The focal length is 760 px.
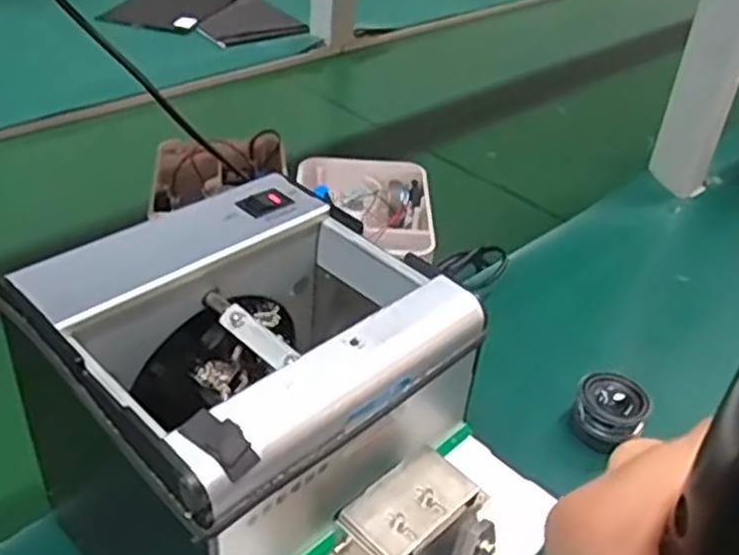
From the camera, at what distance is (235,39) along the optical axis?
0.85 metres

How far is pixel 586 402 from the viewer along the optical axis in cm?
41.2

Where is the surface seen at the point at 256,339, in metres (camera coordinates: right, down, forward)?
(-0.041, 0.022, 0.278)

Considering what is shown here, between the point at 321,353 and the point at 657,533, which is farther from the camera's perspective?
the point at 321,353

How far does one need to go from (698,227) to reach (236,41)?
533 mm

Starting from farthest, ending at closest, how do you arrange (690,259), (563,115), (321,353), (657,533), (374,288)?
1. (563,115)
2. (690,259)
3. (374,288)
4. (321,353)
5. (657,533)

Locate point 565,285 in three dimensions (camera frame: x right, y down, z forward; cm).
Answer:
(15.2, 0.6, 58.9)

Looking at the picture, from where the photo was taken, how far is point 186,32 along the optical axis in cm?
87.6

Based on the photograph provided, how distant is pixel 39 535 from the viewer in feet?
1.15

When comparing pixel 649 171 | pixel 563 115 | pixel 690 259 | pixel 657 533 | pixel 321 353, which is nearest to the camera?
pixel 657 533

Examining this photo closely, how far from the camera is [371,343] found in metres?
0.26

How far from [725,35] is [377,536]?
1.636 feet

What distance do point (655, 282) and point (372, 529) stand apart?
383 millimetres

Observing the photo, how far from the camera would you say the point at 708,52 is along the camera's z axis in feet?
1.92

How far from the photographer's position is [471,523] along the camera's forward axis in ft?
0.88

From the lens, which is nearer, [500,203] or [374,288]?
[374,288]

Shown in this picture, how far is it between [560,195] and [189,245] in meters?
0.61

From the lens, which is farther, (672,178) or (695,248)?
(672,178)

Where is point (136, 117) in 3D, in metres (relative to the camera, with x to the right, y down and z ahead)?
(-0.219, -0.151, 0.719)

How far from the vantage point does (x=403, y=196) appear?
57.0 centimetres

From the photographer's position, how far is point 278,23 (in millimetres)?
909

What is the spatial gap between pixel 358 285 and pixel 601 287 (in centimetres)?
31.5

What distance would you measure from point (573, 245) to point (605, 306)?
52 millimetres
